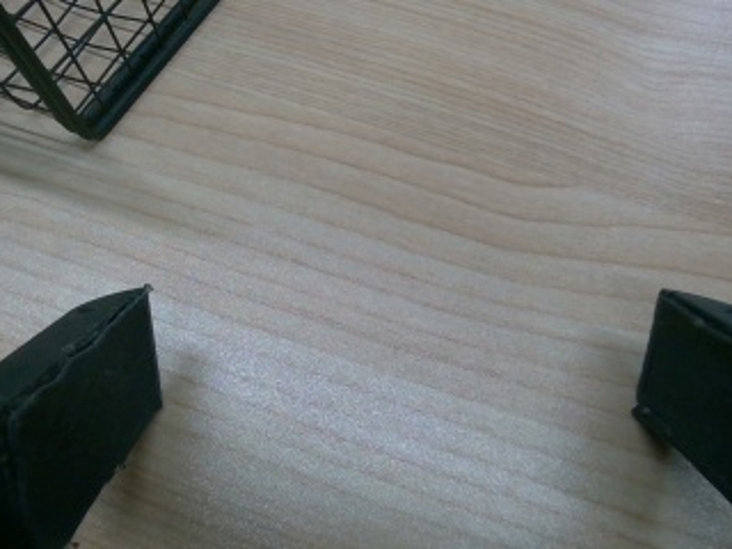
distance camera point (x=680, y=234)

11.4 cm or so.

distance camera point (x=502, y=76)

13.6 cm or so.

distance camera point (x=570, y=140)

12.6 cm or so.

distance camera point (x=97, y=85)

13.1 cm or so.

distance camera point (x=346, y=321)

10.3 cm or so.

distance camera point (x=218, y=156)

12.2 cm or so.

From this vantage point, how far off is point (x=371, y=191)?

11.8 cm.

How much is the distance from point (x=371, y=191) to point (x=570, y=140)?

That's roughly 5.3 cm.

